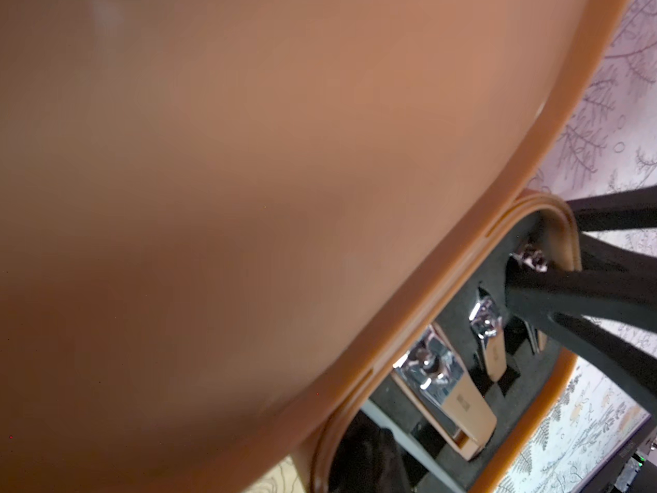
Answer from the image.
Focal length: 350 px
How far off is point [385, 334] from point [285, 409] in centimetres? No need to be exact.
3 cm.
Does point [238, 491] lie beyond 10 cm of the camera?
No.
What's the z-distance of point [386, 444] from the camera in centimetres? No need to be exact.
8 cm.
Depth reading at point [545, 293] in centimetres? No need to be exact.
10 cm.
Estimate the distance between the camera and point [563, 318]. Report lengths in centimetres. No need to be exact.
10 cm.
What is the depth value of point [569, 139] in centimetres? No need to be exact.
11 cm.
So how far away from us is point [385, 334] in this picture in centimetres? No need to be exact.
9 cm.
